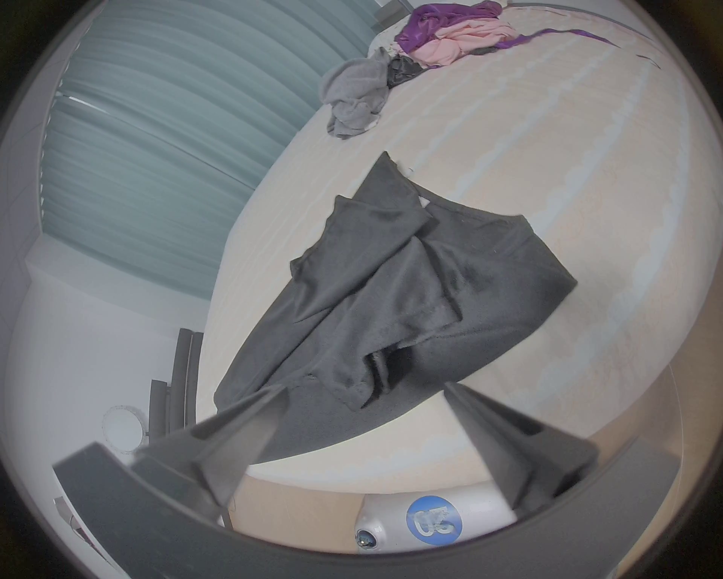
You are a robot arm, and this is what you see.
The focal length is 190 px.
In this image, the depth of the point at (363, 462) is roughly 12.8 centimetres.
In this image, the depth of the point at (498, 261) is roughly 10.8 centimetres.
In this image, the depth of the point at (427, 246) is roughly 14.6 centimetres.
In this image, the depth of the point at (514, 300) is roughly 9.6 centimetres.
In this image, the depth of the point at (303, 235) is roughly 31.9 centimetres.
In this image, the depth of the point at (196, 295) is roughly 207.4 centimetres.
